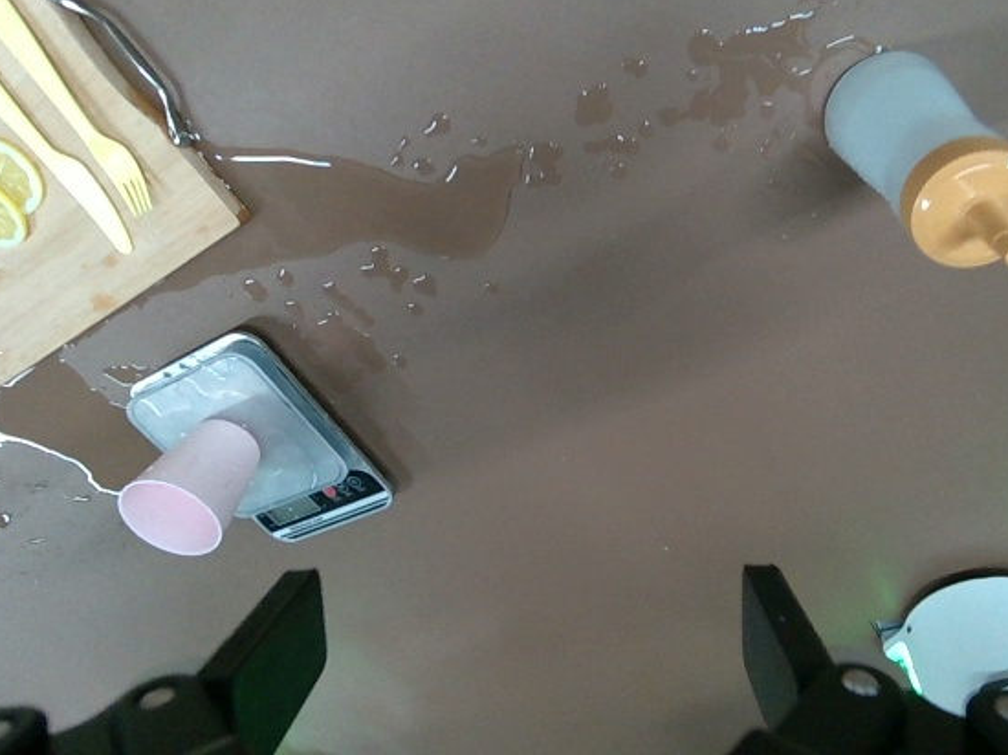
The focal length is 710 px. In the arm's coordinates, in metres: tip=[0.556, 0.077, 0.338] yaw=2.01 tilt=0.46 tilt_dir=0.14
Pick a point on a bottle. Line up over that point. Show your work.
Bottle: at (966, 191)
Where the gripper would land: (633, 133)
Error right in the picture ~ 0.145 m
Error up in the picture ~ 0.030 m (measured in the arm's xy plane; from this camera angle, the point appears below the landing spot)
Picture right, in the arm's axes = (cos(yaw), sin(yaw)) = (cos(2.01), sin(2.01)) = (-0.425, 0.905)
Picture up, in the arm's axes = (-sin(yaw), cos(yaw)) = (-0.905, -0.425)
Move = error right * picture right + error up * picture up = 0.145 * (-0.425, 0.905) + 0.030 * (-0.905, -0.425) = (-0.089, 0.118) m
Target = tip + move = (0.556, 0.077) + (-0.089, 0.118) = (0.467, 0.195) m
Distance to move = sqrt((-0.089)**2 + 0.118**2) = 0.148 m
Already lined up (within 0.02 m)? 0.148 >= 0.02, so no
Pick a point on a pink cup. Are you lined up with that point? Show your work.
Pink cup: at (180, 506)
Where the gripper would land: (633, 133)
Error right in the picture ~ -0.307 m
Error up in the picture ~ -0.238 m
Picture right, in the arm's axes = (cos(yaw), sin(yaw)) = (cos(2.01), sin(2.01)) = (-0.425, 0.905)
Picture up, in the arm's axes = (-sin(yaw), cos(yaw)) = (-0.905, -0.425)
Move = error right * picture right + error up * picture up = -0.307 * (-0.425, 0.905) + (-0.238) * (-0.905, -0.425) = (0.346, -0.177) m
Target = tip + move = (0.556, 0.077) + (0.346, -0.177) = (0.902, -0.100) m
Distance to move = sqrt(0.346**2 + (-0.177)**2) = 0.389 m
Lined up (within 0.02 m)? 0.389 >= 0.02, so no
